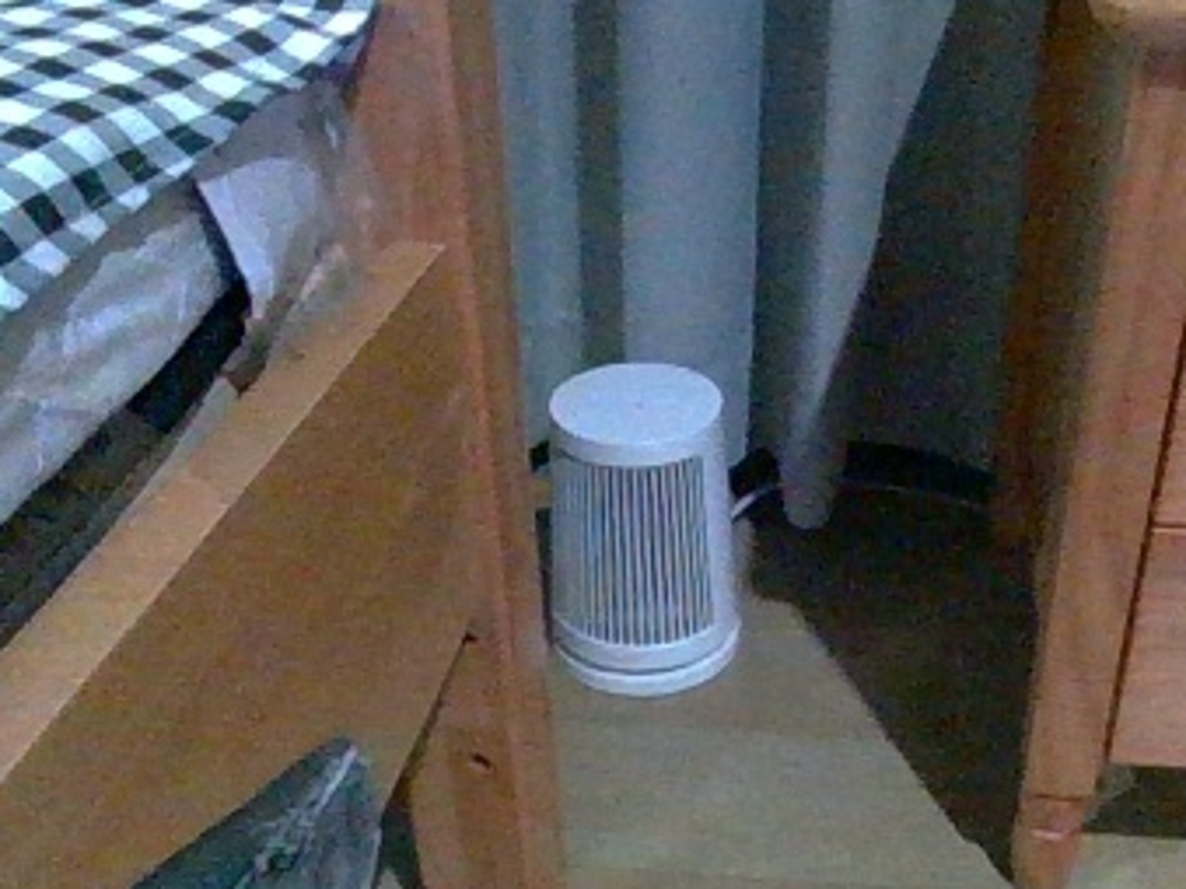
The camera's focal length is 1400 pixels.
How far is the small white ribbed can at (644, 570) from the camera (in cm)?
92.8
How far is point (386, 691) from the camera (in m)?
0.475
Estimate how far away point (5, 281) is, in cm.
29.8
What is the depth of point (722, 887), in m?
0.796
